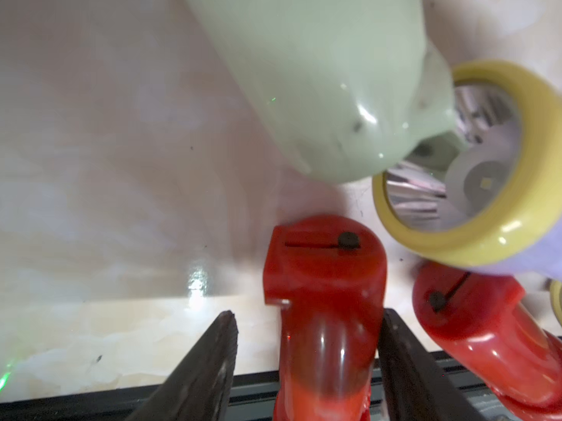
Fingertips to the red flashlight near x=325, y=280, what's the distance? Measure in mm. 37 millimeters
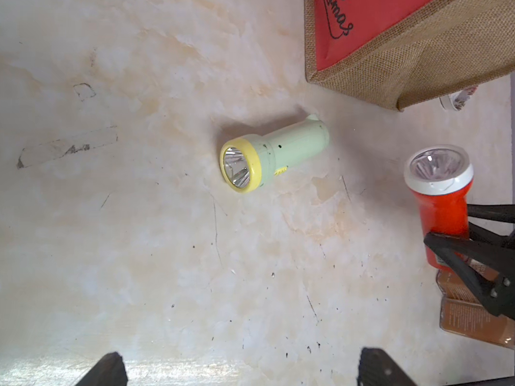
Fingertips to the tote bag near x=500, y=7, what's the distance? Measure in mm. 367 millimeters
